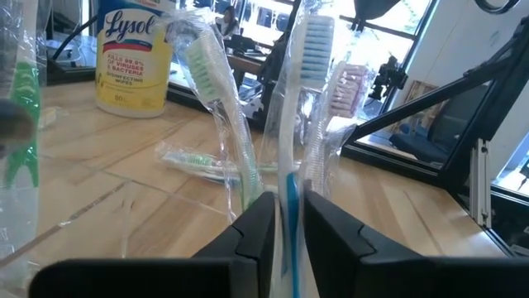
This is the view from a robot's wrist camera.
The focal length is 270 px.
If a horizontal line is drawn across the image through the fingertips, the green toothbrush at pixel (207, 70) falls above it.
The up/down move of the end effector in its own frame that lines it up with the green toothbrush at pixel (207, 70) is 5 centimeters up.
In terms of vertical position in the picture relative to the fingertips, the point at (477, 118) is further up.
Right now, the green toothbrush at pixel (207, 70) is 7 centimeters from the gripper tips.
